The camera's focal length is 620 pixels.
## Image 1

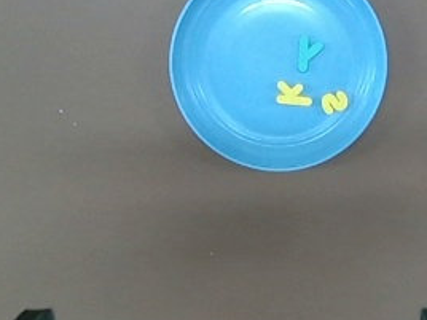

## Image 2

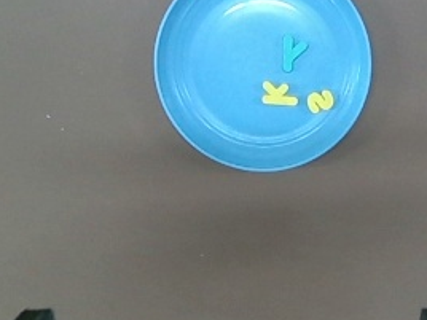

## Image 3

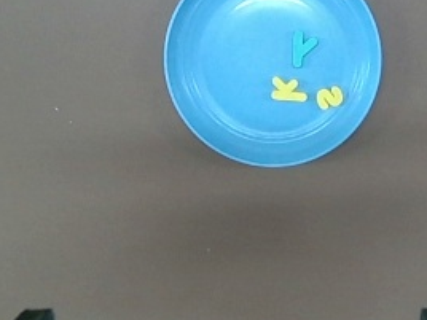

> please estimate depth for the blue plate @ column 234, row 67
0.573 m
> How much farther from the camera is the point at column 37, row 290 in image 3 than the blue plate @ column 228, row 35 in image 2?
0.101 m
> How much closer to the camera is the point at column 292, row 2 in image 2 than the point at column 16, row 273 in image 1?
0.110 m
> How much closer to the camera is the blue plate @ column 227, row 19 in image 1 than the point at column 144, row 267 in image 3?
0.086 m
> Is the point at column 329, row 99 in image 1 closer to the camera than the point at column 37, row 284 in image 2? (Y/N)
Y
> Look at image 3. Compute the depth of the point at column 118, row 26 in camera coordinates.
0.584 m
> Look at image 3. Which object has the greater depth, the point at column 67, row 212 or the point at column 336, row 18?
The point at column 67, row 212
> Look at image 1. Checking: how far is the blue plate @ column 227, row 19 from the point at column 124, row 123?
0.142 m
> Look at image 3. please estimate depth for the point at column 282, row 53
0.566 m
